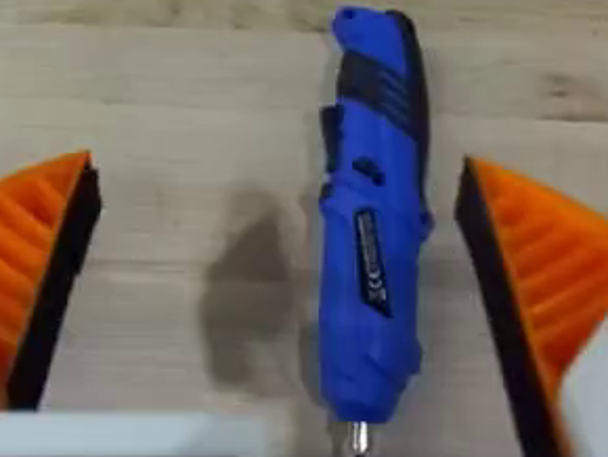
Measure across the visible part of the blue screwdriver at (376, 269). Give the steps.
Physical span ≈ 20.0 cm
Edges: (376, 11), (376, 424)
Span in pixels = 424 − 11 = 413 px
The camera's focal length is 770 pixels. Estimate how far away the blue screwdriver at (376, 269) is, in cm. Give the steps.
Distance = focal length × physical span ÷ span in pixels = 770 × 20.0 ÷ 413 = 37.3 cm
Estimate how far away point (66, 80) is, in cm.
43.4
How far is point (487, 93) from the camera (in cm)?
41.9
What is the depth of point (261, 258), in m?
0.404
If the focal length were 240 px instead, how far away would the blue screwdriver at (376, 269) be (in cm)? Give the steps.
Distance = focal length × physical span ÷ span in pixels = 240 × 20.0 ÷ 413 = 11.6 cm
